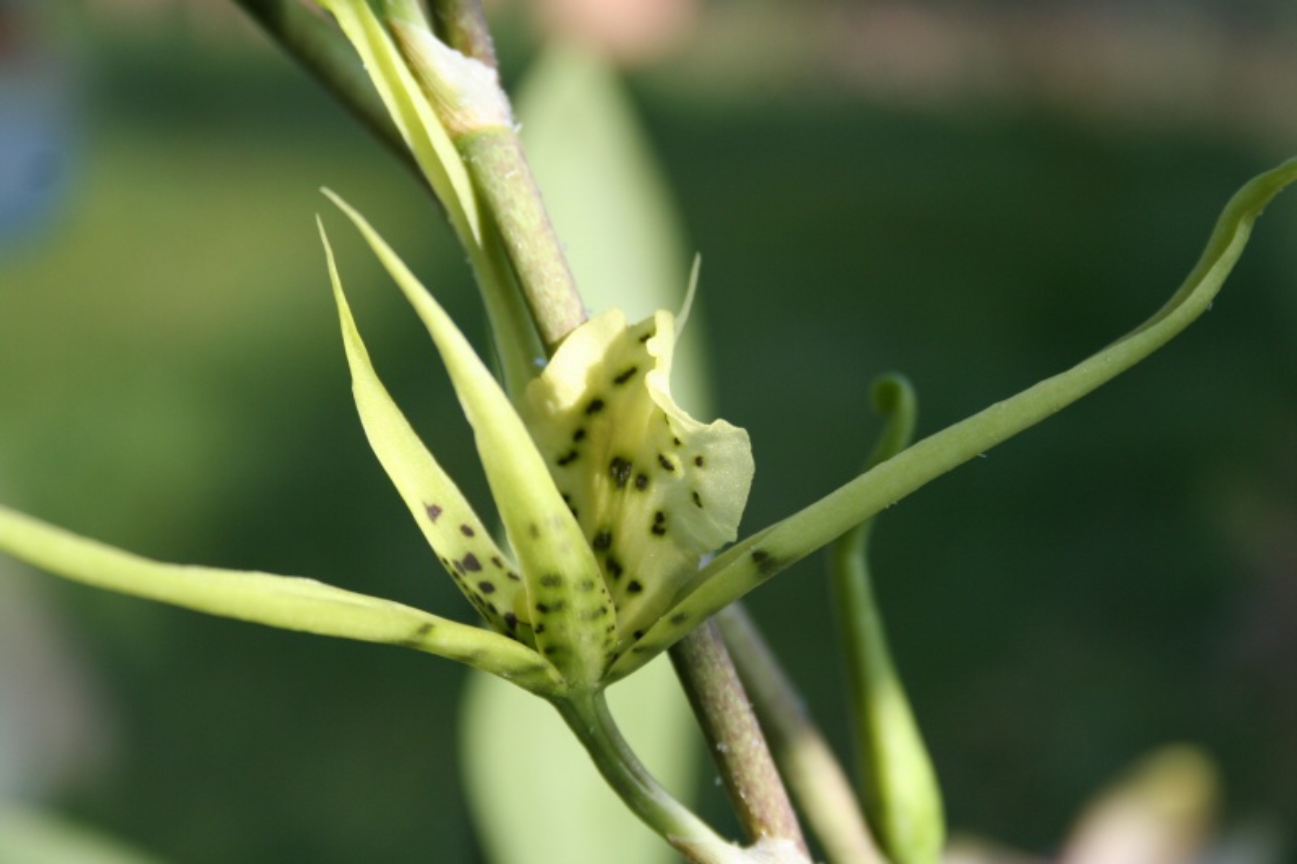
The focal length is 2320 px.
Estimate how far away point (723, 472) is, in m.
0.188
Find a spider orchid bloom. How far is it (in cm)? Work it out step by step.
Position in the image: (565, 480)
Edge pixels: (321, 232), (696, 621)
Size in pixels = √((696 − 321)² + (621 − 232)²) = 540 px
Real size ≈ 4.4 cm
Depth = focal length × real size / size in pixels = 2320 × 4.4 / 540 = 18.9 cm
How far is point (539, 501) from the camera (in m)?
0.178
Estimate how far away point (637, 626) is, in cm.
18.9
